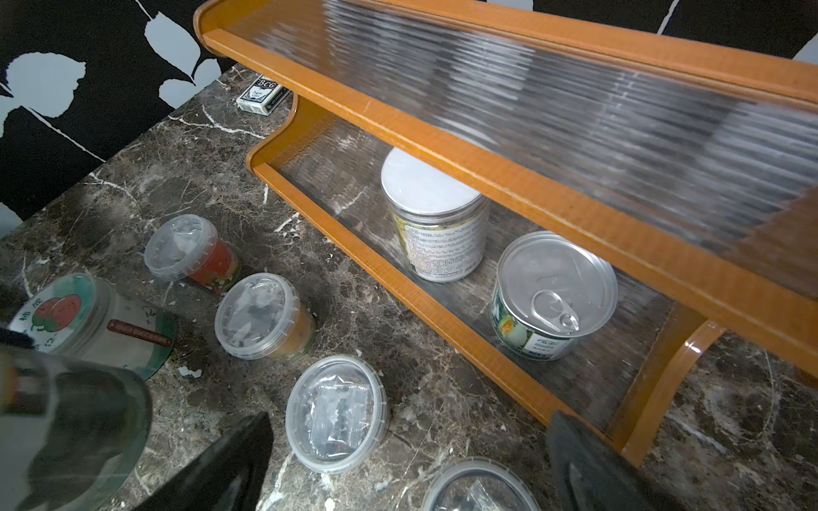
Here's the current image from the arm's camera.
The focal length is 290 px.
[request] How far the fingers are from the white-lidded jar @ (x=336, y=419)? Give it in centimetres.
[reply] 12 cm
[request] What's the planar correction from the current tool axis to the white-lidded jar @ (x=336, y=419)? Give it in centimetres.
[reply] left 5 cm; down 9 cm
